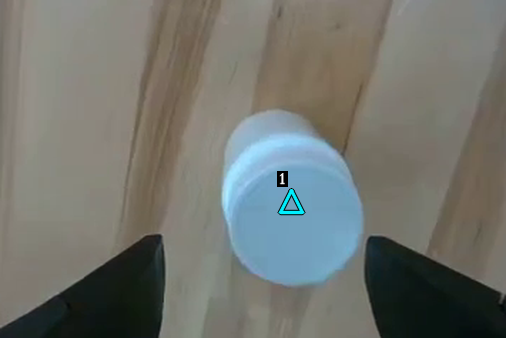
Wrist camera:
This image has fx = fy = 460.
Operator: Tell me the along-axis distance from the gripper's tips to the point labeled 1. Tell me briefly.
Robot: Still 0.023 m.
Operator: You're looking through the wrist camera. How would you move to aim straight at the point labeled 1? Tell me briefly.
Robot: Correction is 0.008 m to the right and 0.004 m up.
